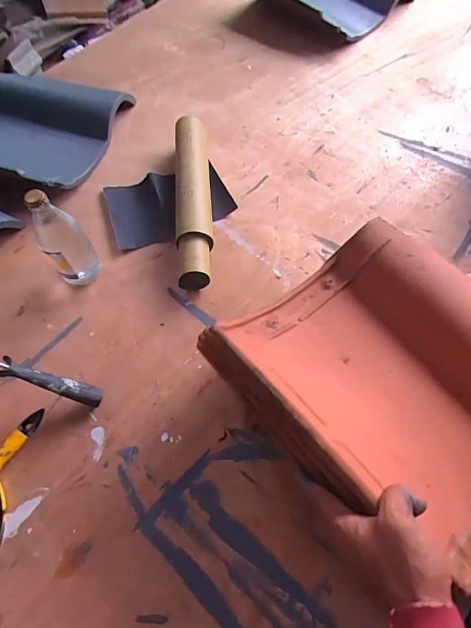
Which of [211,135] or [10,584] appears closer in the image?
[10,584]

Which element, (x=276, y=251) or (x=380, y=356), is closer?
(x=380, y=356)

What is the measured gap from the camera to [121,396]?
0.551 m

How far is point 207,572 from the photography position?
45.1cm

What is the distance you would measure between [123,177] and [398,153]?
1.810 feet

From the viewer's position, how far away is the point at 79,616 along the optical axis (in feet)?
1.422

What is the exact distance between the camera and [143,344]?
59.2 cm

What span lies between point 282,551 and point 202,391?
0.218 meters

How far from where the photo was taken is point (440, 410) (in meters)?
0.425

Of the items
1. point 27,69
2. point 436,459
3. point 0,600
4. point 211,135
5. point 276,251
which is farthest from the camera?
point 27,69

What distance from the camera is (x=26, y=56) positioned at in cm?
122.7

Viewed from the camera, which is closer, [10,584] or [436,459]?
[436,459]

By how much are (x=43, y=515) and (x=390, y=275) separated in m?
0.513

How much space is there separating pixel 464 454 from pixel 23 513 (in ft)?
1.675

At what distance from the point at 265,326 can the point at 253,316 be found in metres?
0.018

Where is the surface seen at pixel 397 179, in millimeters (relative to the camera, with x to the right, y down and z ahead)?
(296, -246, 720)

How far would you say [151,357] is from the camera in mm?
580

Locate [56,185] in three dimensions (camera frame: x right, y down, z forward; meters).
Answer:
(-0.319, -0.229, 0.700)

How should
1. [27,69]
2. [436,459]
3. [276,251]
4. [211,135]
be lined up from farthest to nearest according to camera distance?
[27,69] → [211,135] → [276,251] → [436,459]

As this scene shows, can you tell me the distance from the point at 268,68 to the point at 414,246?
0.610 metres

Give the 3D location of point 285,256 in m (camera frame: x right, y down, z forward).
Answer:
(0.083, -0.096, 0.652)

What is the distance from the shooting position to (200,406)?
543mm

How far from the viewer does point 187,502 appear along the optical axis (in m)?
0.486
